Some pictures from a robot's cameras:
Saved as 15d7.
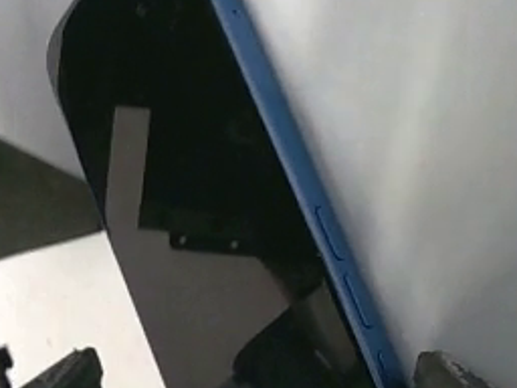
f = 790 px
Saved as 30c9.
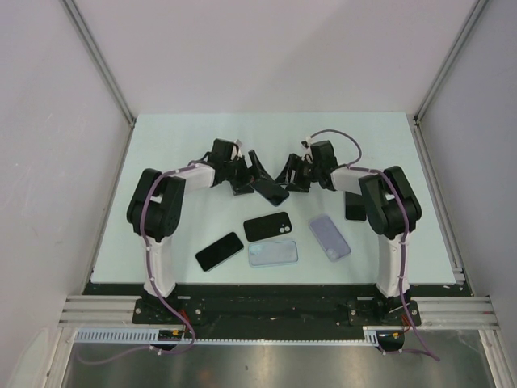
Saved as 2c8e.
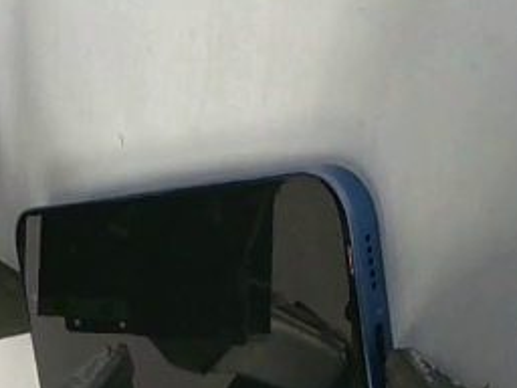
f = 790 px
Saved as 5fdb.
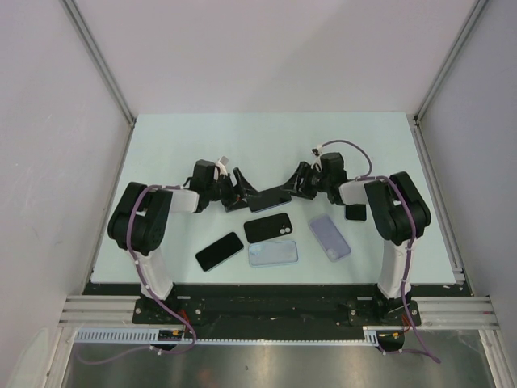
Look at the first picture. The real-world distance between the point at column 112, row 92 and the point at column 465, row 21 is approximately 9.9cm.
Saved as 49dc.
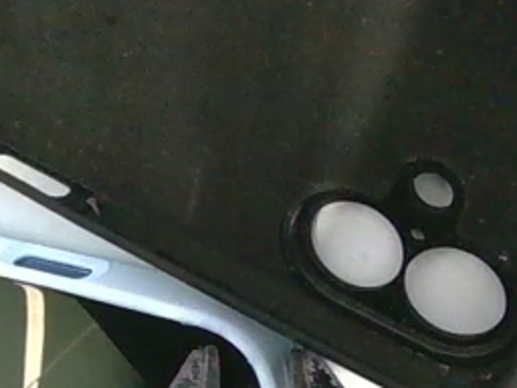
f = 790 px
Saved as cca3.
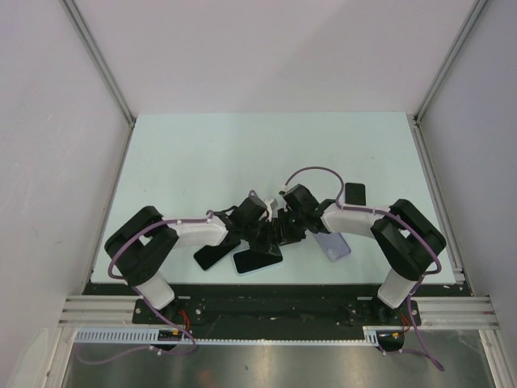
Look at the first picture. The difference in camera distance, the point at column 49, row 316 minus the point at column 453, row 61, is 13.1cm.
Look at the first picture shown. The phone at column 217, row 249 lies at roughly 18.3cm from the camera.
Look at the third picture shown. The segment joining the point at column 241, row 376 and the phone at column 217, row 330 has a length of 1.2cm.
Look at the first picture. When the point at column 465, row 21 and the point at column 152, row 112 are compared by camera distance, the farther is the point at column 152, row 112.
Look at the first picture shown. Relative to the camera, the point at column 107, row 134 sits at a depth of 20.7cm.
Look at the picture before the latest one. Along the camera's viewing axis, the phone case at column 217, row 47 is 12.4cm out.
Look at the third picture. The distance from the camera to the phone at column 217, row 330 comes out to 18.2cm.
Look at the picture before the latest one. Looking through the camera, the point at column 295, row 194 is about 12.9cm away.
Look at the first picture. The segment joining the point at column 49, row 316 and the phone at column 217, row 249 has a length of 10.9cm.
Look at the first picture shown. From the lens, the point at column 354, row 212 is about 15.9cm away.
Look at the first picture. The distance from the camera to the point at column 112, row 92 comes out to 20.2cm.
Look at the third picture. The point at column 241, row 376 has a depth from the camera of 17.7cm.
